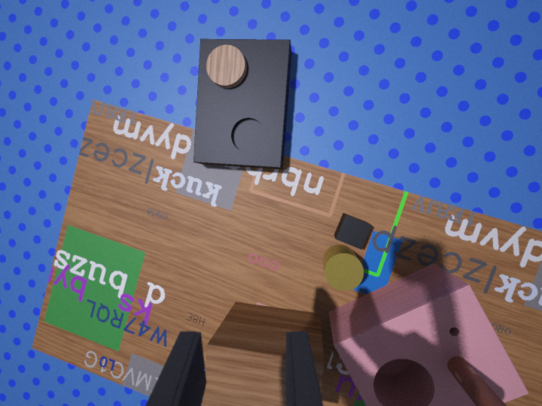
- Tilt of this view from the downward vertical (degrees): 8 deg
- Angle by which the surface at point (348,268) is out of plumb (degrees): 90 deg
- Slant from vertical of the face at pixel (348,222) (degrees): 90 deg
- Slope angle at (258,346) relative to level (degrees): 90 deg
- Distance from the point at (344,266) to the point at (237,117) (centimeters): 14.1cm
